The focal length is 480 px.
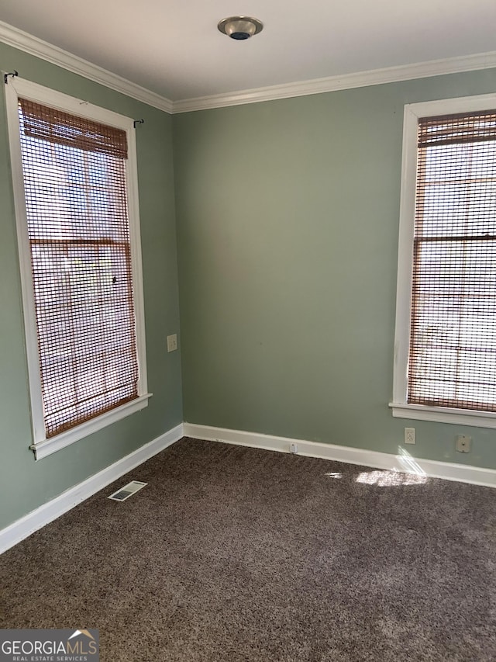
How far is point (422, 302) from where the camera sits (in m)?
2.96

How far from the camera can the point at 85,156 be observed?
9.00 ft

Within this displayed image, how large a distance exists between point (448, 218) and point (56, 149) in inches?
88.5

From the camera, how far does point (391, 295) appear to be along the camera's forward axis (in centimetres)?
303

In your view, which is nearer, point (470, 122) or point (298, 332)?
point (470, 122)

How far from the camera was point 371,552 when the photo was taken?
7.59 ft

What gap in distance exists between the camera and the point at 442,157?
9.16ft

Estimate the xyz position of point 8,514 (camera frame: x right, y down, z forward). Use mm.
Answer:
(-1205, 926, 2406)

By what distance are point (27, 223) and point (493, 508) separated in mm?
2926

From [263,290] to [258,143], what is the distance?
1001mm

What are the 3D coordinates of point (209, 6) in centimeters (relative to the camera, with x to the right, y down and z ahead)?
(-16, -139, 205)

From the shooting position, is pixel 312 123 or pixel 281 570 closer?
pixel 281 570

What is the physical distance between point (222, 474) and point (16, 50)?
2.62m

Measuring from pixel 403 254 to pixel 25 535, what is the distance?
8.70 ft

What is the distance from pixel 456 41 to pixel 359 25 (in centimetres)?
57

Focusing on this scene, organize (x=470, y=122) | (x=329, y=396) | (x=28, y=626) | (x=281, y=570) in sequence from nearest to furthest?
(x=28, y=626) < (x=281, y=570) < (x=470, y=122) < (x=329, y=396)

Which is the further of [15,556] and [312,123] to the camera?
[312,123]

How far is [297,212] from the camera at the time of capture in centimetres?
319

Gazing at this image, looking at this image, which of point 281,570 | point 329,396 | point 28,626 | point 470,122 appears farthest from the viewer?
point 329,396

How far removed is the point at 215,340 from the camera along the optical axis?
3.62m

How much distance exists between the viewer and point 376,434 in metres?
3.20

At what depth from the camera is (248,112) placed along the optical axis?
3242 mm

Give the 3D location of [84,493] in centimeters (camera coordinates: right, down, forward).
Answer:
(-98, 97, 286)
